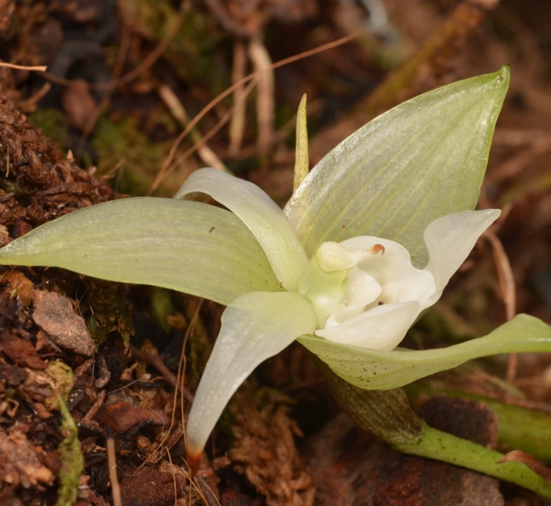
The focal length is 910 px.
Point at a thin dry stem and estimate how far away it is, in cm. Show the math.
Location: (232, 89)
Edges: (150, 188), (360, 30)
Apparent size = √((360 - 150)² + (188 - 30)²) = 263 px
Actual size ≈ 2.2 cm
Distance from the camera = focal length · actual size / apparent size = 910 · 2.2 / 263 = 7.6 cm
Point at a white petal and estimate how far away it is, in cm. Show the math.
Location: (244, 353)
Edges: (188, 454), (288, 291)
Apparent size = √((288 - 188)² + (454 - 291)²) = 191 px
Actual size ≈ 1.2 cm
Distance from the camera = focal length · actual size / apparent size = 910 · 1.2 / 191 = 5.7 cm
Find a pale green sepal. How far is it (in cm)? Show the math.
Location: (403, 169)
Edges: (300, 239), (507, 85)
Apparent size = √((507 - 300)² + (239 - 85)²) = 258 px
Actual size ≈ 1.9 cm
Distance from the camera = focal length · actual size / apparent size = 910 · 1.9 / 258 = 6.7 cm
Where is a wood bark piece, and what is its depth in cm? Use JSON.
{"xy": [61, 322], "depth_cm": 6.0}
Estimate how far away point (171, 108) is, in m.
0.10
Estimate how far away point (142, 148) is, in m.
0.09
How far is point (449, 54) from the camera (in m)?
0.09
